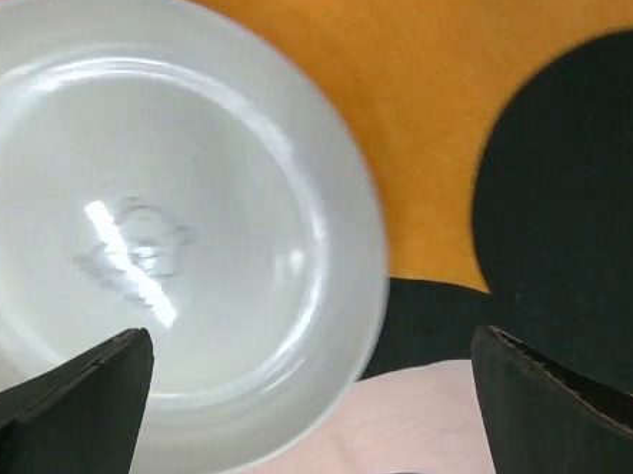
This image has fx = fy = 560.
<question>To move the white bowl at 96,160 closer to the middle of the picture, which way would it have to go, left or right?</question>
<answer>right</answer>
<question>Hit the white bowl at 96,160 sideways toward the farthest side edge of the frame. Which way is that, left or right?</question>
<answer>right</answer>
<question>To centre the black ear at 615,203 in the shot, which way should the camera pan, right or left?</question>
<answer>right</answer>
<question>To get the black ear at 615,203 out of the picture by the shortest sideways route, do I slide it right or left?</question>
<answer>right</answer>
